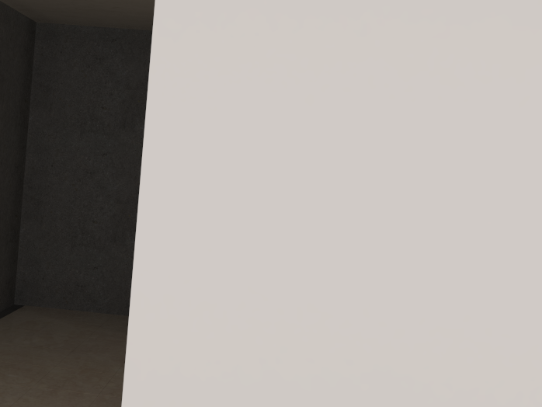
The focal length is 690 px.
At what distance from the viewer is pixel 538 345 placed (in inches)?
85.1

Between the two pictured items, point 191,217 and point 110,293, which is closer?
point 191,217

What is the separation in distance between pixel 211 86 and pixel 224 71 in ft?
0.20

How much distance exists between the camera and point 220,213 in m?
2.15

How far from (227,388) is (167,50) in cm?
108

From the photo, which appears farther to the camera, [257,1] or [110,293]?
[110,293]

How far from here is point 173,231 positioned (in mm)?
2158

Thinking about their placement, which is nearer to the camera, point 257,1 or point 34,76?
point 257,1

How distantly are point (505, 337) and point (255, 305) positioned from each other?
2.50 feet

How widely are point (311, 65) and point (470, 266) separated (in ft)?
2.57

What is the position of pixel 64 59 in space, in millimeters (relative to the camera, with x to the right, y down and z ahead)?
(-1804, -1261, 5891)

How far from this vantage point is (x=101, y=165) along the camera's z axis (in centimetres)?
594

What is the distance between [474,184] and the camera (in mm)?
2139

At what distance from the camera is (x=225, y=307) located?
2.17m

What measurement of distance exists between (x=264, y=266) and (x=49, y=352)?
309cm

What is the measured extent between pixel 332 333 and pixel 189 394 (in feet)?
1.61

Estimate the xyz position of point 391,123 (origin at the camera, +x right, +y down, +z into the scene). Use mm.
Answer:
(369, -247, 2132)

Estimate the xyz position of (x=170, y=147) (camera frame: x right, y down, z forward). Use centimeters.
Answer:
(-32, -18, 214)

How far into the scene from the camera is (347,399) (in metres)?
2.18

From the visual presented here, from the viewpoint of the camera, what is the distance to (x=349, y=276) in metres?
2.16

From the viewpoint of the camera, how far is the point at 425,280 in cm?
216
